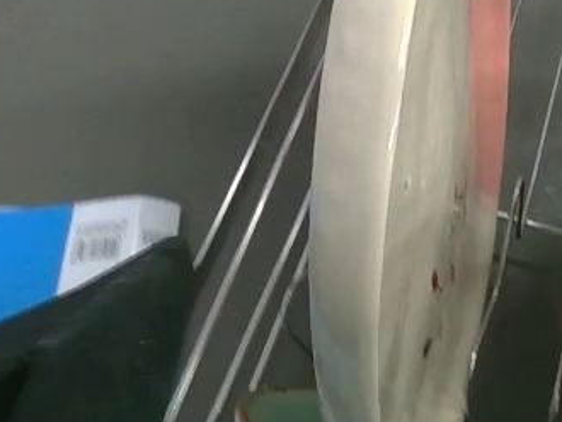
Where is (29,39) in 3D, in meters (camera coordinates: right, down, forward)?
(-0.144, -0.100, 0.398)

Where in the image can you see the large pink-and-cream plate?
(412, 148)

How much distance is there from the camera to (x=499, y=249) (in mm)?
312

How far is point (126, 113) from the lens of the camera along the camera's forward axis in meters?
0.370

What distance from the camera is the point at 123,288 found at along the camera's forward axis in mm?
116

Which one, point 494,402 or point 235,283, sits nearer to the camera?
point 494,402

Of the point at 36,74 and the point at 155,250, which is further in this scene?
the point at 36,74

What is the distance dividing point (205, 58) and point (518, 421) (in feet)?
0.815

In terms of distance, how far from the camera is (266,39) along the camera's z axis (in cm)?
38.0

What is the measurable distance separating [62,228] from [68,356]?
0.252 meters

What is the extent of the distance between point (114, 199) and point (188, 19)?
0.124 meters

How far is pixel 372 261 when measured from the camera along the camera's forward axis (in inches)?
4.61

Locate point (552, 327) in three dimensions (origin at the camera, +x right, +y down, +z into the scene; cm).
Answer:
(12.3, 5.3, 29.1)

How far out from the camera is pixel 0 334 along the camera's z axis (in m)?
0.098

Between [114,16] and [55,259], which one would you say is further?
[114,16]

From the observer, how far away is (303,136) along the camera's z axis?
1.150ft

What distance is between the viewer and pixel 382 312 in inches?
4.84

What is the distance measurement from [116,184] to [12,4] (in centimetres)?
14.7
